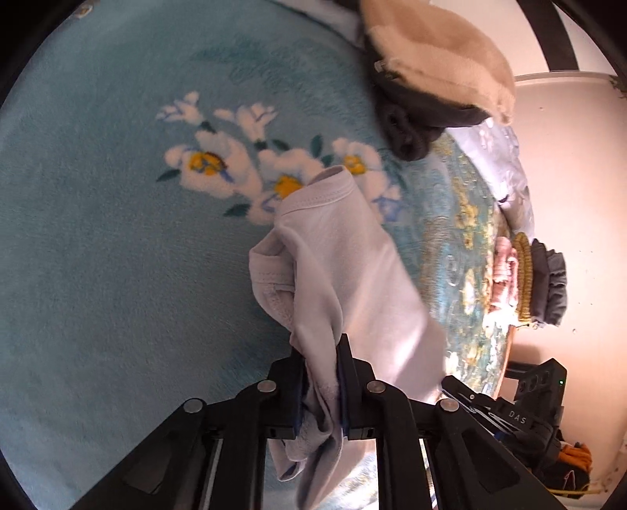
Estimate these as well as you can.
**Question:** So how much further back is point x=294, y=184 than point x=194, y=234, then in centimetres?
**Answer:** 2.9 cm

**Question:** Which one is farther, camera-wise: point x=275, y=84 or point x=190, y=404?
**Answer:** point x=275, y=84

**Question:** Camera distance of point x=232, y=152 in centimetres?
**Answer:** 15.8 cm

